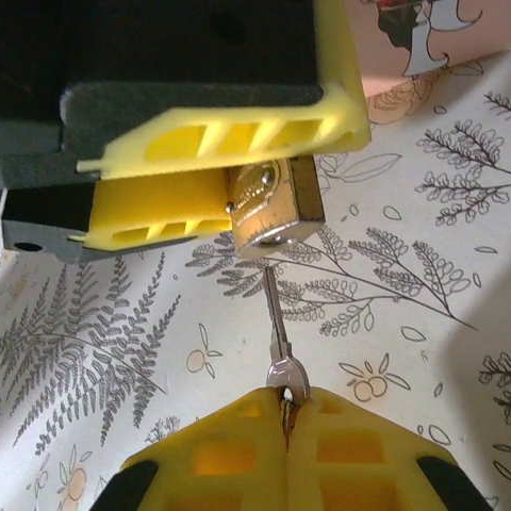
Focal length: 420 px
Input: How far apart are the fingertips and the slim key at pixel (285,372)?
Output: 11 millimeters
